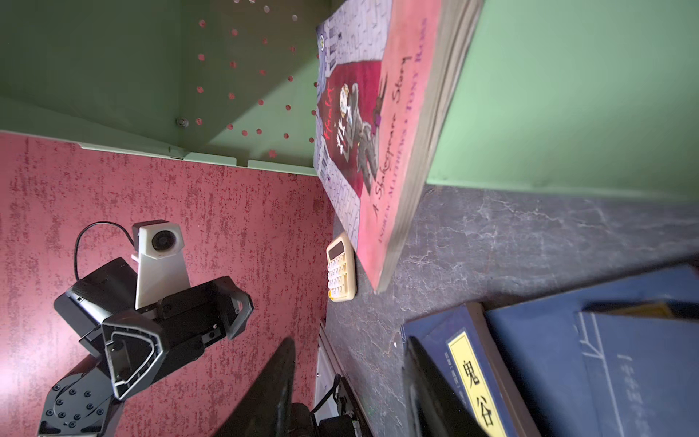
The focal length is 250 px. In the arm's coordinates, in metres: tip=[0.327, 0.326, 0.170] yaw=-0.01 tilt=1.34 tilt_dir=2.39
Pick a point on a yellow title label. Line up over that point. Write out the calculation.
Yellow title label: pixel (474, 383)
Going straight down, the gripper lands at: (578, 334)
Offset right in the picture ~ -0.069 m
Offset up in the picture ~ -0.043 m
Picture right, in the arm's axes = (cos(yaw), sin(yaw)) = (cos(-0.01), sin(-0.01)) = (1.000, -0.010)
Picture up, in the arm's axes = (-sin(yaw), cos(yaw)) = (0.010, 1.000)
Move = offset right * picture right + offset up * picture up = -0.069 * (1.000, -0.010) + (-0.043) * (0.010, 1.000) = (-0.069, -0.042) m
Target = tip + move = (0.327, 0.326) + (-0.069, -0.042) = (0.258, 0.284) m
Distance to move = sqrt((-0.069)**2 + (-0.042)**2) = 0.081 m
Lined up to begin with (within 0.02 m)? 0.081 >= 0.02, so no
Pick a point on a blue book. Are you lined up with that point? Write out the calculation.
Blue book: pixel (532, 328)
Going straight down, the gripper lands at: (578, 334)
Offset right in the picture ~ -0.030 m
Offset up in the picture ~ -0.002 m
Picture right, in the arm's axes = (cos(yaw), sin(yaw)) = (cos(-0.01), sin(-0.01)) = (1.000, -0.010)
Picture up, in the arm's axes = (-sin(yaw), cos(yaw)) = (0.010, 1.000)
Move = offset right * picture right + offset up * picture up = -0.030 * (1.000, -0.010) + (-0.002) * (0.010, 1.000) = (-0.030, -0.002) m
Target = tip + move = (0.327, 0.326) + (-0.030, -0.002) = (0.297, 0.324) m
Distance to move = sqrt((-0.030)**2 + (-0.002)**2) = 0.030 m
Lined up (within 0.02 m)? 0.030 >= 0.02, so no
